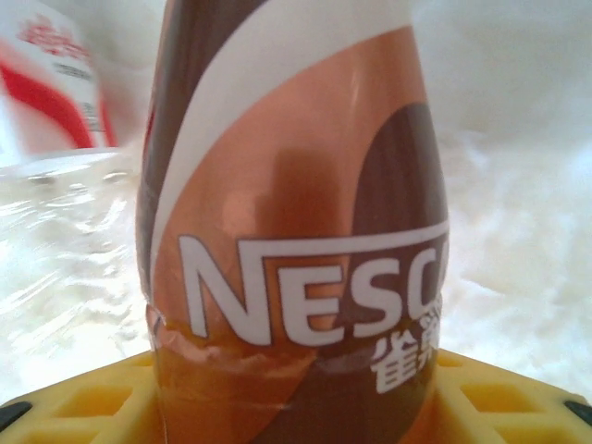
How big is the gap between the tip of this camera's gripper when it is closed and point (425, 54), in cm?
12.7

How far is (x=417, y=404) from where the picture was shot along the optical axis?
0.205 feet

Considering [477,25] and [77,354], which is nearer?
[477,25]

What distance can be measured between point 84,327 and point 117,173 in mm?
83

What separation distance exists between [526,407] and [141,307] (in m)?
0.164

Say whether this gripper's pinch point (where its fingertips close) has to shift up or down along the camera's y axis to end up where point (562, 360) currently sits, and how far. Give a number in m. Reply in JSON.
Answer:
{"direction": "down", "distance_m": 0.030}

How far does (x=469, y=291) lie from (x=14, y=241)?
21.8 centimetres

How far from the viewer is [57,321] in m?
0.184

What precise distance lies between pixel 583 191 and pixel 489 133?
0.159 ft

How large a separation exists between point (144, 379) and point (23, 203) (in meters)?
0.145

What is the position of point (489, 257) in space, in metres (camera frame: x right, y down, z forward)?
(0.087, 0.014, 0.163)

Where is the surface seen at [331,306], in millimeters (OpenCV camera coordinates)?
(5, 12, 54)

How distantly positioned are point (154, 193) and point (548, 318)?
0.608 ft

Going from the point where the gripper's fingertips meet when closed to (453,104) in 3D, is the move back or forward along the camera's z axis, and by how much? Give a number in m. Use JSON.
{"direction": "forward", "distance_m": 0.055}

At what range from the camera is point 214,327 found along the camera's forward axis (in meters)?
0.055

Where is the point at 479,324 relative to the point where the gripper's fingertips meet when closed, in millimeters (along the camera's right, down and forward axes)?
(86, 11, 78)

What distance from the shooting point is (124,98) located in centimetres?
15.5

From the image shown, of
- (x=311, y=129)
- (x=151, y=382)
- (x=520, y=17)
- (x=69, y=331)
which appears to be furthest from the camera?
(x=69, y=331)

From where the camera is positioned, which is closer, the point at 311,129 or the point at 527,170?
the point at 311,129

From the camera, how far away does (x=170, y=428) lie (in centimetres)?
6.2

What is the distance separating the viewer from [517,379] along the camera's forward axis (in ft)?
0.232

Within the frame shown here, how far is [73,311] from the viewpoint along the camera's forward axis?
182 millimetres

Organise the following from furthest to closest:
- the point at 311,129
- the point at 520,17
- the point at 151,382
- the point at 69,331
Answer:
1. the point at 69,331
2. the point at 520,17
3. the point at 151,382
4. the point at 311,129

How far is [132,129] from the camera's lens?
15.8cm

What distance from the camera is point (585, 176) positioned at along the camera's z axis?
0.500 feet

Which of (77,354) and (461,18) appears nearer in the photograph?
(461,18)

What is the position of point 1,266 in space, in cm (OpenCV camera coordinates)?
(-14.6, 2.0, 17.8)
